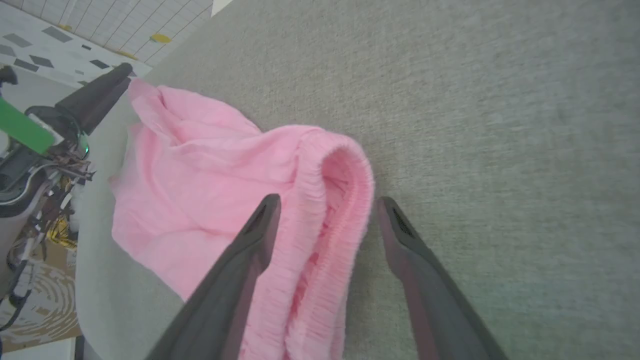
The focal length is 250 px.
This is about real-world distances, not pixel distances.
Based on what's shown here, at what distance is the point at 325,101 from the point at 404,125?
0.175ft

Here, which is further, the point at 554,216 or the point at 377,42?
the point at 377,42

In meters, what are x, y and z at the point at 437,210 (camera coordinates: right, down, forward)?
(0.052, 0.014, 0.110)

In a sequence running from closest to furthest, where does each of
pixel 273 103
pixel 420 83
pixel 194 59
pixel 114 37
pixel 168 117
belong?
1. pixel 420 83
2. pixel 273 103
3. pixel 168 117
4. pixel 194 59
5. pixel 114 37

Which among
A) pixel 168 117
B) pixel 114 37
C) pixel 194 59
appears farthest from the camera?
pixel 114 37

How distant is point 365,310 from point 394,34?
0.147 metres

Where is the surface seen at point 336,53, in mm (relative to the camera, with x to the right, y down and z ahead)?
(10, -80, 157)

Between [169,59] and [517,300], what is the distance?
432 millimetres

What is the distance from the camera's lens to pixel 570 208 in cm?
8.6

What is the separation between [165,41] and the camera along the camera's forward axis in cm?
96.7

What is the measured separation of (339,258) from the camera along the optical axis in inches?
4.58

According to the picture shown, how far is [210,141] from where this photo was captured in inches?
7.09

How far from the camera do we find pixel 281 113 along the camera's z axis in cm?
17.6

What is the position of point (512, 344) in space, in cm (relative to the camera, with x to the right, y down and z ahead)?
(7.2, 6.2, 9.0)

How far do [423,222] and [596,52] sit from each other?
0.091 meters

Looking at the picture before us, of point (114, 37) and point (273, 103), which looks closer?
point (273, 103)

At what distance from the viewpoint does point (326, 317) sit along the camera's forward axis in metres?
0.109

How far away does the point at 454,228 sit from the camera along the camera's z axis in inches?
4.16

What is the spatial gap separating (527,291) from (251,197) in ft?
0.481

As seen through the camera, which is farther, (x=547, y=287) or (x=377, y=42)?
(x=377, y=42)

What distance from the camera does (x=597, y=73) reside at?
8.6 centimetres

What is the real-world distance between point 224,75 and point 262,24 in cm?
5.7

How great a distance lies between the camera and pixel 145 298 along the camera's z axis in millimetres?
267
